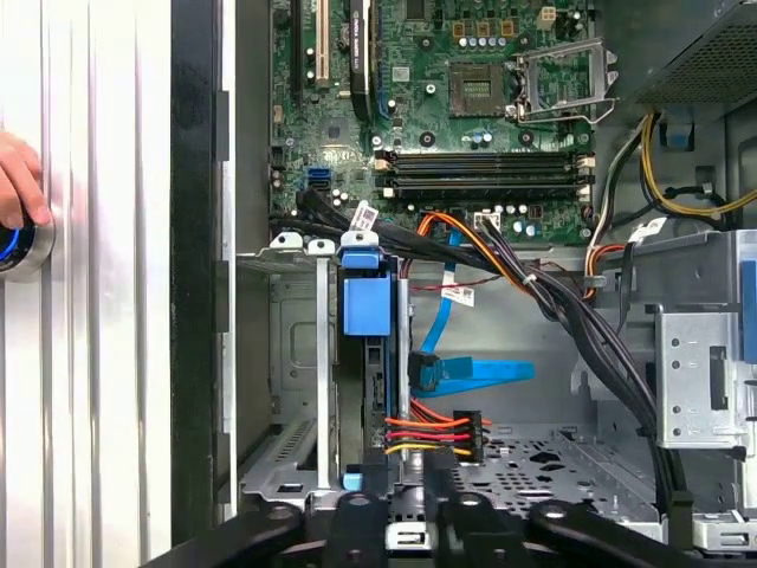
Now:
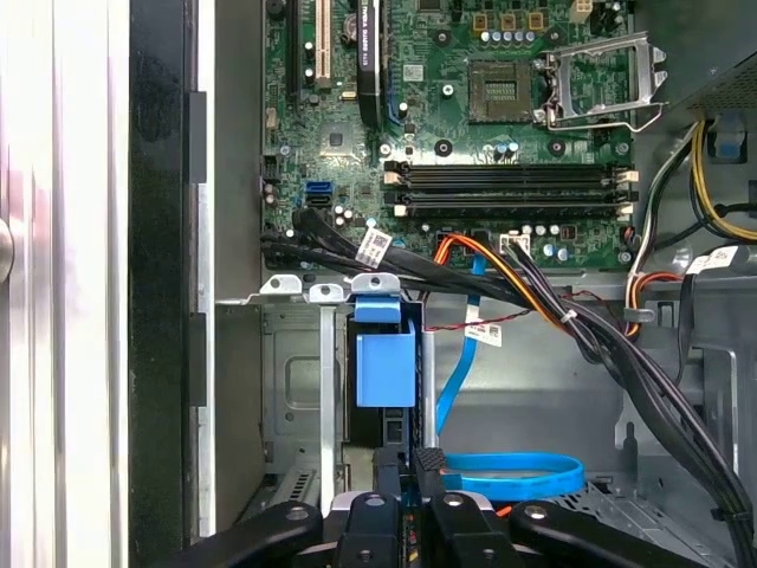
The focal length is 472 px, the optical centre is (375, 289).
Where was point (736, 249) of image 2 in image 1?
[665, 219]
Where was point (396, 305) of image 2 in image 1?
[375, 255]
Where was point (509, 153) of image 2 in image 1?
[484, 143]
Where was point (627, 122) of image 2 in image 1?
[586, 115]
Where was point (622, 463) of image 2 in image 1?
[585, 415]
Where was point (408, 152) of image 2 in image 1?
[397, 143]
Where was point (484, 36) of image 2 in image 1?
[462, 41]
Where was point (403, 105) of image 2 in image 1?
[392, 102]
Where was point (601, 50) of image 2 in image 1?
[563, 53]
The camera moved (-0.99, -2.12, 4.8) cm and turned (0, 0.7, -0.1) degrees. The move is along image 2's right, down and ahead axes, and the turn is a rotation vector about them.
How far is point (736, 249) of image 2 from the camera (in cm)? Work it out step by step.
Same point in image 1: (665, 219)
Lens distortion: small
Without the rotation = (665, 219) rotated by (0, -0.7, 0.1) degrees = (657, 220)
Shift in x = 657 - 736 = -79 px
Pixels from centre = 657 - 375 = 282 px
Depth = (focal length * move right - pixels from centre * move ahead) / shift = (472 * (-0.99) - 282 * 4.8) / (-79) = (-467.28 - 1353.6) / (-79) = -1820.88 / (-79) = 23.0 cm
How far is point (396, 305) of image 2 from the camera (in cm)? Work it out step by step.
Same point in image 1: (375, 255)
Lens distortion: small
Without the rotation = (375, 255) rotated by (0, -0.7, 0.1) degrees = (369, 255)
Shift in y = 255 - 305 = -50 px
Pixels from centre = 255 - 289 = -34 px
Depth = (focal length * move down - pixels from centre * move ahead) / shift = (472 * (-2.12) - (-34) * 4.8) / (-50) = (-1000.64 - (-163.2)) / (-50) = -837.44 / (-50) = 16.7 cm
